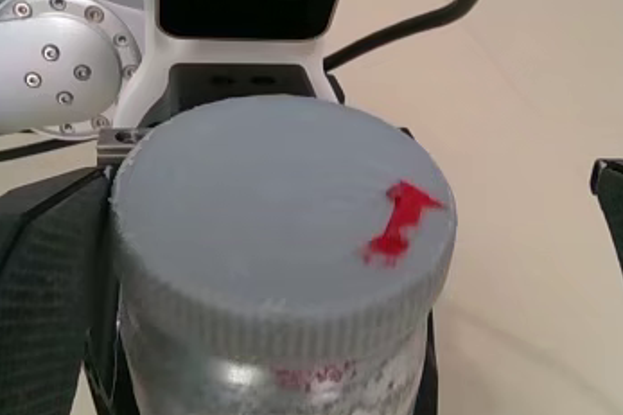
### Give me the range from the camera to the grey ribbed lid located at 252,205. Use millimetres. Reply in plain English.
The grey ribbed lid located at 252,205 sits about 91 millimetres away.

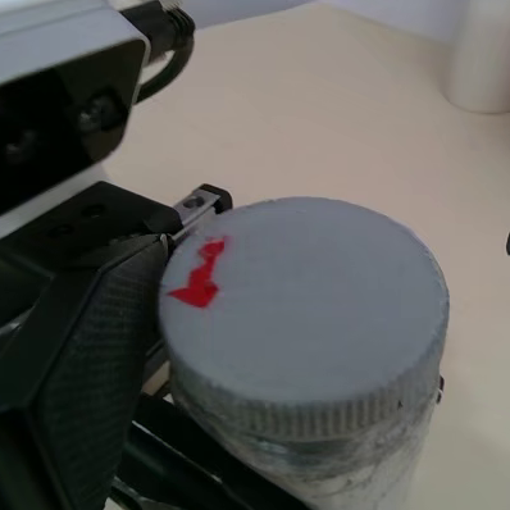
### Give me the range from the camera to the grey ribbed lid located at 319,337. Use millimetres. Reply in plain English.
The grey ribbed lid located at 319,337 sits about 74 millimetres away.

